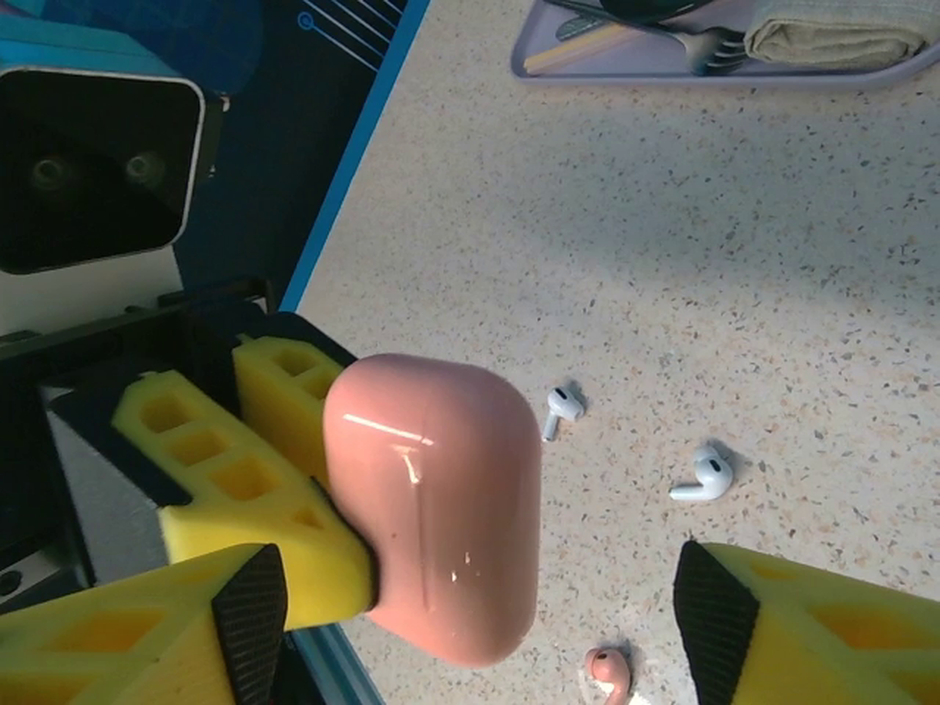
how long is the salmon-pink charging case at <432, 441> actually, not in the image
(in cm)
5.6

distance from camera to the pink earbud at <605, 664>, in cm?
26.5

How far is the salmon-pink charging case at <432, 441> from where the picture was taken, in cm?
9.3

